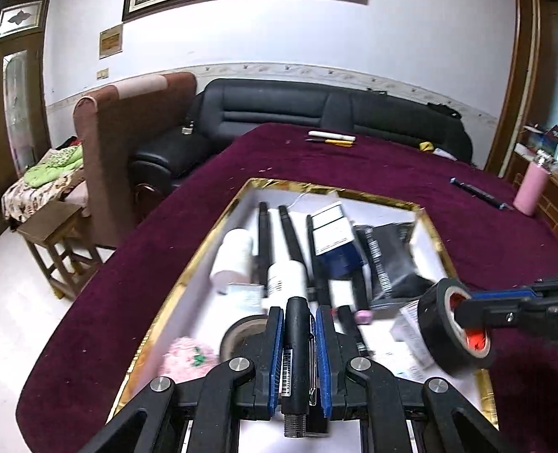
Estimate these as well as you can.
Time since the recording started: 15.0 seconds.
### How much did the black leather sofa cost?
I can't tell the sofa's price from the photo.

### distance camera the spot at (270,337)
[inches] Digits only.
3.5

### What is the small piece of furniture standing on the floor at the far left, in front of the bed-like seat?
It is a small brown wooden stool.

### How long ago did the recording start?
The recording started 15.0 seconds ago.

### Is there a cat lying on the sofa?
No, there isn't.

